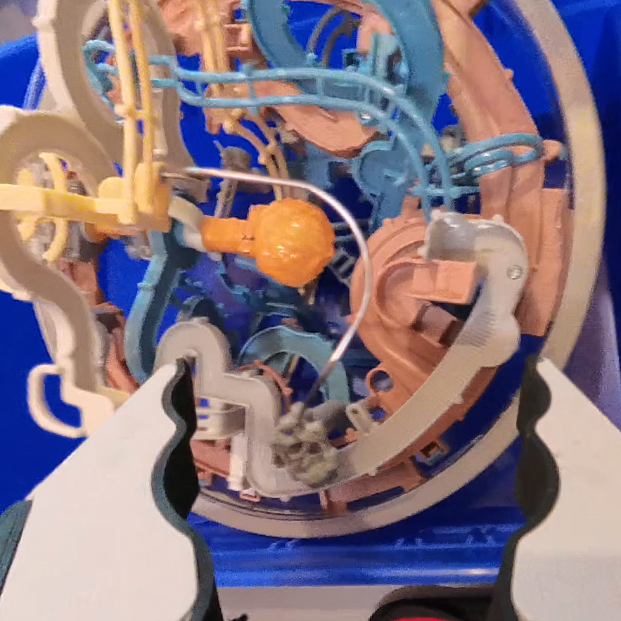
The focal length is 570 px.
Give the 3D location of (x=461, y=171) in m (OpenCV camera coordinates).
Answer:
(0.046, -0.039, 0.175)

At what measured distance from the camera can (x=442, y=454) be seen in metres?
0.18

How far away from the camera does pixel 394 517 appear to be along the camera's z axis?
174 mm

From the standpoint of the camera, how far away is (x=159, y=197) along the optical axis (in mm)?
162

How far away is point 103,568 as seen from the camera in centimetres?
7.4

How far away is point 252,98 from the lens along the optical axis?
0.19 m

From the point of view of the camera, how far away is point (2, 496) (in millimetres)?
253

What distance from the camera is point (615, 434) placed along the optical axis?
9.6cm

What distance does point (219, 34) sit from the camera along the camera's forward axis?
0.619 feet

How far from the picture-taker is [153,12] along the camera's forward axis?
0.18 m

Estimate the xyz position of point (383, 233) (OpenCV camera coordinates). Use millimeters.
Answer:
(22, -21, 171)

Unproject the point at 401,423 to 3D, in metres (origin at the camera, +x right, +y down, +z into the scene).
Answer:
(0.027, 0.033, 0.160)
